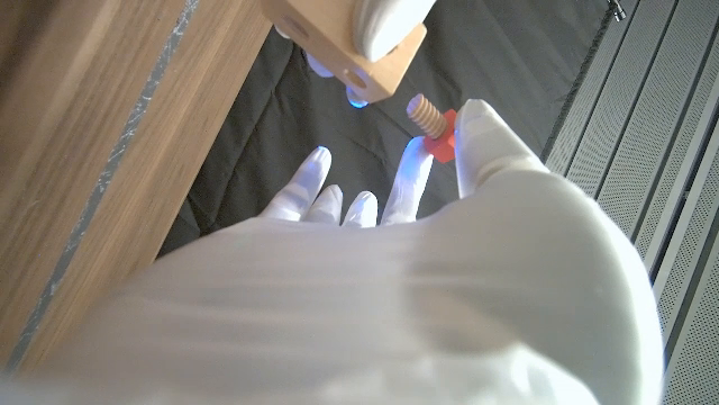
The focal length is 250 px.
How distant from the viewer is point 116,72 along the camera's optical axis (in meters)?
0.19

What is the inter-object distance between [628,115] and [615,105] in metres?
0.10

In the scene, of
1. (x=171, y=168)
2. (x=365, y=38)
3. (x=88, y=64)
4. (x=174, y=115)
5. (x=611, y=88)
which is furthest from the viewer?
(x=611, y=88)

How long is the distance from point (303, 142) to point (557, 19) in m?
0.81

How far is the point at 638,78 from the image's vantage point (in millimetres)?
1064

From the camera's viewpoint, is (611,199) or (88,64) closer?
(88,64)

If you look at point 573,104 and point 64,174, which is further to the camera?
point 573,104

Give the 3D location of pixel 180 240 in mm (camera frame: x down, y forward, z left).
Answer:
(53, 490, 358)

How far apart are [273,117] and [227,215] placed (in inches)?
8.14

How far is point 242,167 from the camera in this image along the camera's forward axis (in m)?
0.51

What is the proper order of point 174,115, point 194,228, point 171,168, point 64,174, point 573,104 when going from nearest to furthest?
point 64,174, point 174,115, point 171,168, point 194,228, point 573,104

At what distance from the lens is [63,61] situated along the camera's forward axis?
15.3cm

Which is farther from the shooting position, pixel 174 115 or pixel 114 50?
pixel 174 115

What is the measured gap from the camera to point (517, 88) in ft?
2.34

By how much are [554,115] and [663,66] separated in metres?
0.79

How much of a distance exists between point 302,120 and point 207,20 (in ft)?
0.86

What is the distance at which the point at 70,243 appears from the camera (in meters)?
0.23

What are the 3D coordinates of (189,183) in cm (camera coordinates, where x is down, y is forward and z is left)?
(-4.5, 45.2, 31.4)

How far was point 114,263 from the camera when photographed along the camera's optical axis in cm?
32.8

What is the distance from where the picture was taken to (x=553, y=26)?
0.73 m

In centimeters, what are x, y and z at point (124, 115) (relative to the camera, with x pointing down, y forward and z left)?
(-7.8, 22.2, 21.1)

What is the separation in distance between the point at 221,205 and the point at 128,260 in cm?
17.0

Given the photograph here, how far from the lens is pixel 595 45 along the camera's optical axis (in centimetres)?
79.5
